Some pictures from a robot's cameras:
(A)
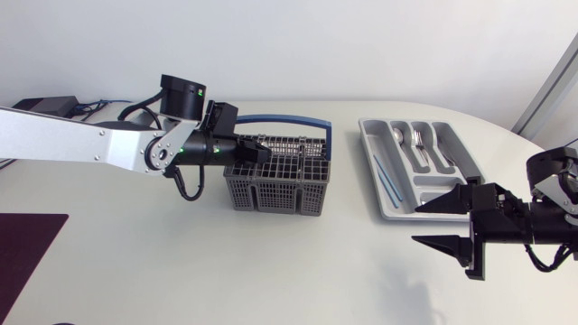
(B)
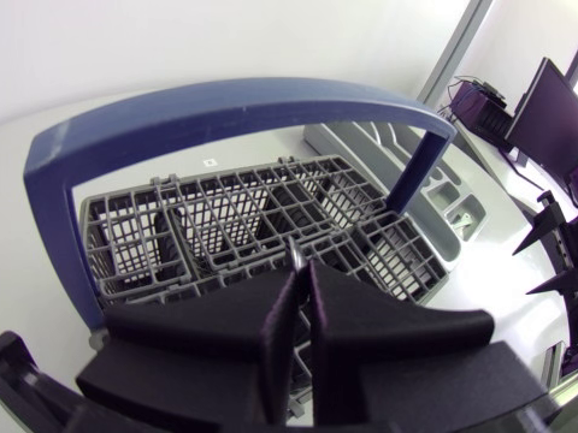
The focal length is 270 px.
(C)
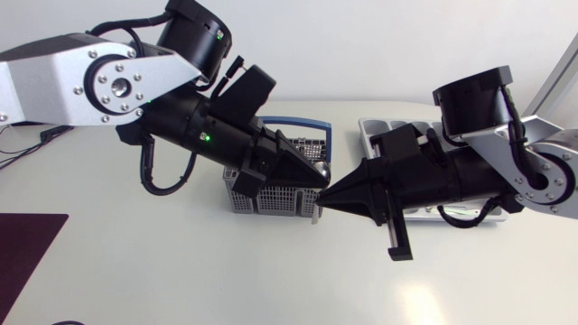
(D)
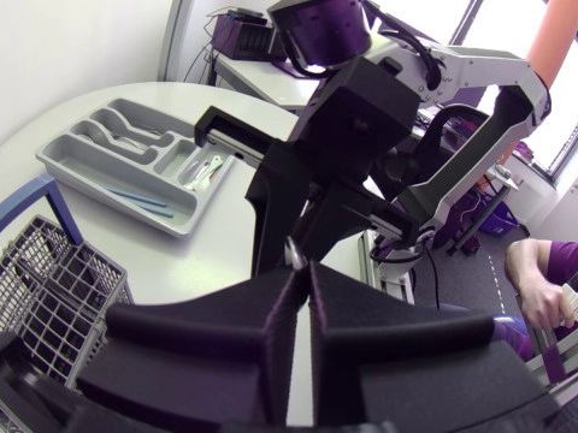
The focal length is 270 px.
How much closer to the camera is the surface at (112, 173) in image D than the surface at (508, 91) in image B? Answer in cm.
93.5 cm
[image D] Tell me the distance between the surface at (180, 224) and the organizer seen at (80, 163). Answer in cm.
approximately 26.6 cm
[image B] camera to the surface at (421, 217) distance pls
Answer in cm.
approximately 40.5 cm
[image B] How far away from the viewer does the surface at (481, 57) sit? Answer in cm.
approximately 139.7 cm
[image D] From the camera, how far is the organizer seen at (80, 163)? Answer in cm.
approximately 42.0 cm
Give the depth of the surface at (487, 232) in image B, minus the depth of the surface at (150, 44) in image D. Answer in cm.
-40.0 cm
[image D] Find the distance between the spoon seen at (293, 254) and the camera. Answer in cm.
approximately 10.9 cm
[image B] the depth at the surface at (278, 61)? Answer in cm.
approximately 61.9 cm
